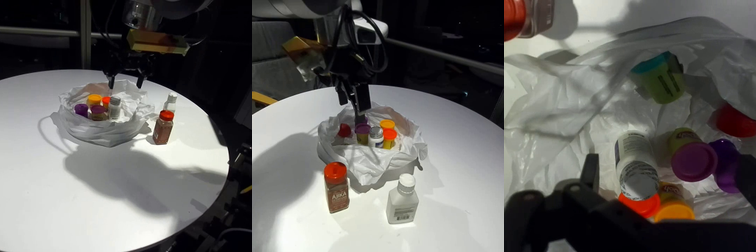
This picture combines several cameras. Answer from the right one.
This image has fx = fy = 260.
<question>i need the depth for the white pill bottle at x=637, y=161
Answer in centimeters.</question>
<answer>26.6 cm</answer>
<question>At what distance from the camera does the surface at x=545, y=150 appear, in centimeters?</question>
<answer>22.9 cm</answer>
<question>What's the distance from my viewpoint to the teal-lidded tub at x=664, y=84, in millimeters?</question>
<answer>259 mm</answer>
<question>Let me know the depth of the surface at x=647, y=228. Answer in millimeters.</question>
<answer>84 mm</answer>
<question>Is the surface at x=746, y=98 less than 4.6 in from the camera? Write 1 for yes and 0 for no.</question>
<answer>0</answer>
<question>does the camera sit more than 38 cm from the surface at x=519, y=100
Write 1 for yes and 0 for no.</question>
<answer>0</answer>
